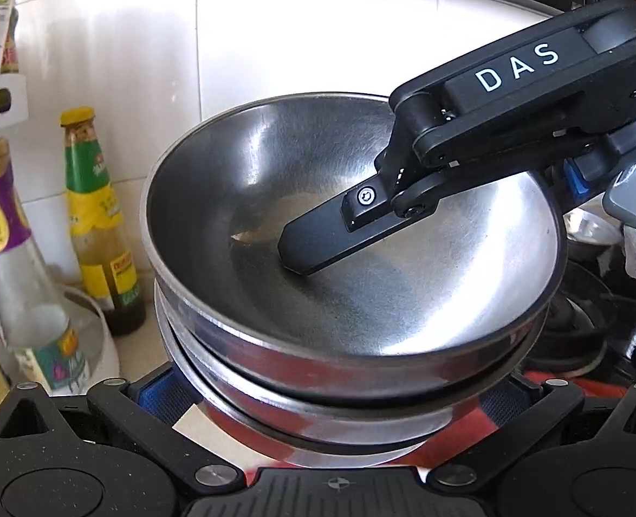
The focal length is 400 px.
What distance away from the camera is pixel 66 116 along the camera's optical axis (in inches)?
14.49

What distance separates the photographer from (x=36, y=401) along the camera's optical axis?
0.075 m

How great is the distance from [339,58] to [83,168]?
0.355 meters

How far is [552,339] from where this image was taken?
374 mm

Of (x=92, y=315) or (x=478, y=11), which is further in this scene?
(x=478, y=11)

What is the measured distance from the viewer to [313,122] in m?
0.157

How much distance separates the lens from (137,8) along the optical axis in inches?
15.48

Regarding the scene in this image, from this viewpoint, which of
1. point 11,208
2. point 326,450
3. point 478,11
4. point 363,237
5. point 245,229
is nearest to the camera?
point 326,450

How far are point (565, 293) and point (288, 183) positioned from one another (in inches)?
17.26

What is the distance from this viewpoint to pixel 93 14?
14.81 inches

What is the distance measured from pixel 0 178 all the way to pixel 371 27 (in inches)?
19.03

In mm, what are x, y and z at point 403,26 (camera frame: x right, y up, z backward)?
(120, 334, -508)

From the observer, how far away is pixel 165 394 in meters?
0.109

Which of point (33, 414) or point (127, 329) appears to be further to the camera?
point (127, 329)

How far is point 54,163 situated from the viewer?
1.438ft

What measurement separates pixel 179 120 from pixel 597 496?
1.738 feet

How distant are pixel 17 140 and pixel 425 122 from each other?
53.8 centimetres

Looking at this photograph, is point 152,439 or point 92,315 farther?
point 92,315

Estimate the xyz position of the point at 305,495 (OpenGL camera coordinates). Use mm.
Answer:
(-2, -37, -55)

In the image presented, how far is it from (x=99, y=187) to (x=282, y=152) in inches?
13.83

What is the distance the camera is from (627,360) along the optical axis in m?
0.380

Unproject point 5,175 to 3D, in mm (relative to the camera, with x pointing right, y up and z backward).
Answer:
(-246, 65, -244)

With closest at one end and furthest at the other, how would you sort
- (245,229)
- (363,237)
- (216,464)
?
(216,464), (363,237), (245,229)
